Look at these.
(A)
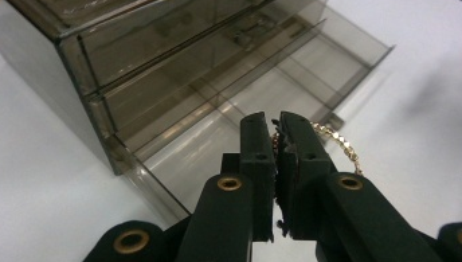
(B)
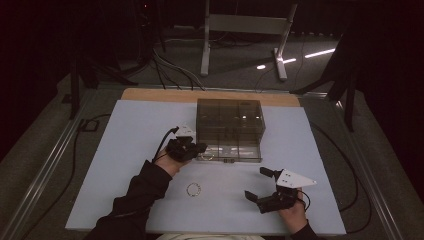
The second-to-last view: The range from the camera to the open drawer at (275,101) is 23.1 centimetres.
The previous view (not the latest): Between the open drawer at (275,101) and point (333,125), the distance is 4.9 centimetres.
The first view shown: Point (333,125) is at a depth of 20.7 centimetres.
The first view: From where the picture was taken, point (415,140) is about 22.6 centimetres away.
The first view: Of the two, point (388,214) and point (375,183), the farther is point (375,183).
